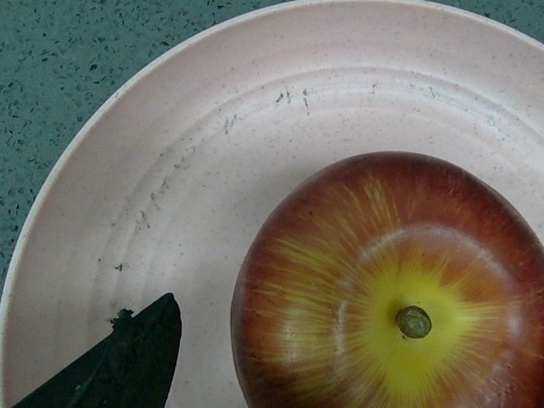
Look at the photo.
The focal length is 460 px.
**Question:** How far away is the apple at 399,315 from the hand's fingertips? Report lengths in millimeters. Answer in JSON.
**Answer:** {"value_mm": 13}

